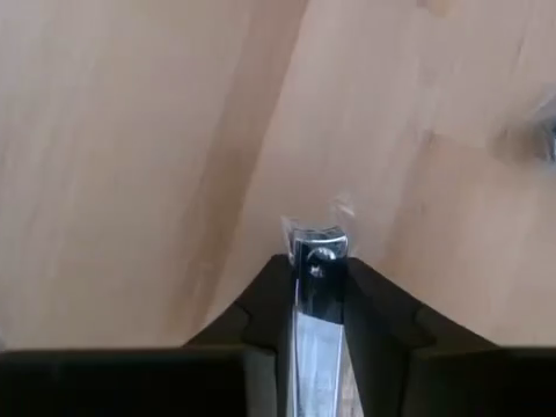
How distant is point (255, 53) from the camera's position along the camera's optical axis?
4.33 inches

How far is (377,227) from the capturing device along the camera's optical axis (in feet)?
0.387

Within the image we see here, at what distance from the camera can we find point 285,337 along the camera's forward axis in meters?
0.074

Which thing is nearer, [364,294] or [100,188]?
[364,294]

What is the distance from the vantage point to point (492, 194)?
0.403ft

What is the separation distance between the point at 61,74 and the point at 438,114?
112 mm

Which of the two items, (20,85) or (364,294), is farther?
(20,85)

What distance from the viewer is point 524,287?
0.127 metres

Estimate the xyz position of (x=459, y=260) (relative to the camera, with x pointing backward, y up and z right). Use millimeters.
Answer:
(-123, -17, 60)

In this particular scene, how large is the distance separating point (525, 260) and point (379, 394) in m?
0.087

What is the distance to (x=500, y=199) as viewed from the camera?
0.405ft

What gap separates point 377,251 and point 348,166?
1.13 inches

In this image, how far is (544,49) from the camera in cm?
12.2

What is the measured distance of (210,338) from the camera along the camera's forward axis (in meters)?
0.063

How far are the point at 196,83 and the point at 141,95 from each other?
1.6cm

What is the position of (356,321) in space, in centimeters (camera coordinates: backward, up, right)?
(-8.3, -2.5, 1.7)
